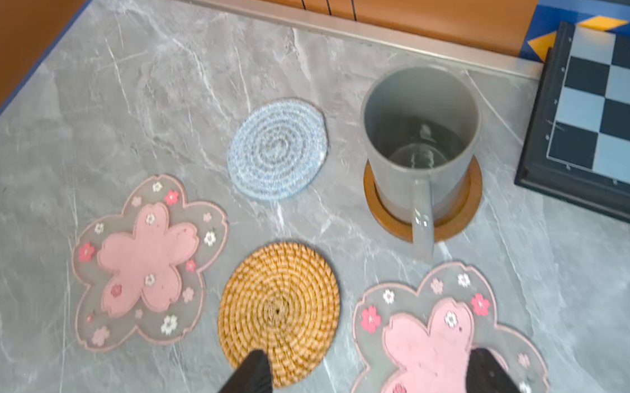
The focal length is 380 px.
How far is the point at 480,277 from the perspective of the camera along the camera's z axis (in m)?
0.309

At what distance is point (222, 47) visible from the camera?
46.7 centimetres

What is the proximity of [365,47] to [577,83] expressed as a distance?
0.222 m

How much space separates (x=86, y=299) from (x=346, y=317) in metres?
0.245

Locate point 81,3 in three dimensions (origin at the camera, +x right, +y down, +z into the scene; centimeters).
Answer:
(-34.4, -27.4, 59.7)

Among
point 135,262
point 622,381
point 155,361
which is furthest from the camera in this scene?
point 135,262

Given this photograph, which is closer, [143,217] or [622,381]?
[622,381]

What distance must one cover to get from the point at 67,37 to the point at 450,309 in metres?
0.567

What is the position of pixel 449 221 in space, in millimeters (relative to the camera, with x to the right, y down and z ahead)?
(120, 20, 322)

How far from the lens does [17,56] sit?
54.5cm

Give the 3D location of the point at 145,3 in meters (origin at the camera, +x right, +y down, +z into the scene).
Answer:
(-0.224, -0.246, 0.524)

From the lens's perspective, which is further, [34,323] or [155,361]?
[34,323]

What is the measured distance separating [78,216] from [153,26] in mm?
238

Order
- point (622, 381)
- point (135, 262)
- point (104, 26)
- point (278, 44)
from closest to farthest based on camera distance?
1. point (622, 381)
2. point (135, 262)
3. point (278, 44)
4. point (104, 26)

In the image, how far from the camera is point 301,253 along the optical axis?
1.155ft

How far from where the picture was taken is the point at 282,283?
34.9cm

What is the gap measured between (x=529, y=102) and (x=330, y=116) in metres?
0.206

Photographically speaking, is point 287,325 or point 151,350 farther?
point 151,350

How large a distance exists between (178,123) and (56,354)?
22.7 cm

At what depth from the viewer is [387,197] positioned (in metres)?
0.295

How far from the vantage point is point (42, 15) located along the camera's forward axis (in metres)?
0.558

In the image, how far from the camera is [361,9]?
44.0 cm

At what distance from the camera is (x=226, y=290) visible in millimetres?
360
